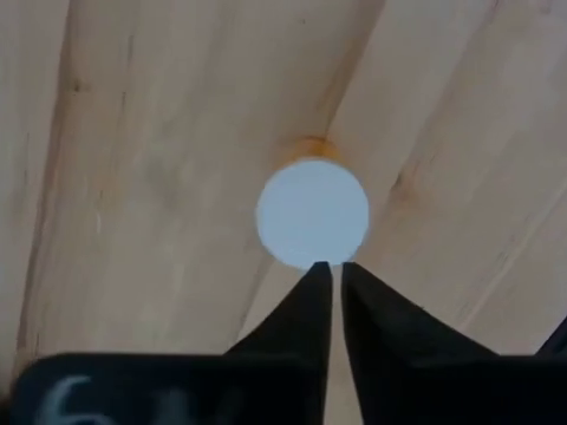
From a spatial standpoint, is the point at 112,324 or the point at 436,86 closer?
the point at 436,86

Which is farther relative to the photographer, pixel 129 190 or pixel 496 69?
pixel 129 190

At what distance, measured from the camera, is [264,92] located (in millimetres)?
195

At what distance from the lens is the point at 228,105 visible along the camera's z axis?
0.651 ft

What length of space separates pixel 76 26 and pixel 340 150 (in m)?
0.142

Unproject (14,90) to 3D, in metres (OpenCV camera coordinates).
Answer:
(-0.136, -0.062, 0.201)

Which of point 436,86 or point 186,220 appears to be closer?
point 436,86

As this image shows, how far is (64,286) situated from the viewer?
246 mm

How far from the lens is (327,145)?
203 mm

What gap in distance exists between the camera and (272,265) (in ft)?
0.765

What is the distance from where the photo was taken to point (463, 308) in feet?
0.785

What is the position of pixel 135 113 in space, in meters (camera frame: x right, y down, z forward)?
(-0.076, -0.051, 0.203)

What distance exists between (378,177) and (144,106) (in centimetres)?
12.9

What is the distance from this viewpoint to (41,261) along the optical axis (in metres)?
0.239

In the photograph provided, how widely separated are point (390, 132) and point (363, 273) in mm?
126

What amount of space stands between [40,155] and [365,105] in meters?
0.176

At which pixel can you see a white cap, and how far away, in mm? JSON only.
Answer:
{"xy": [312, 217], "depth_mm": 146}

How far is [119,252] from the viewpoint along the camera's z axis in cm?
23.5
